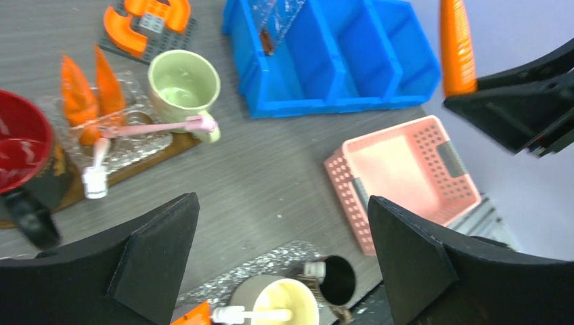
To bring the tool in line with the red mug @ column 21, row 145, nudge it left.
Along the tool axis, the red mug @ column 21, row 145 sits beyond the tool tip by 0.152 metres.
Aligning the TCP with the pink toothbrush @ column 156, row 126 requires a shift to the left.
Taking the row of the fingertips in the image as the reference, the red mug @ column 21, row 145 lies above it.
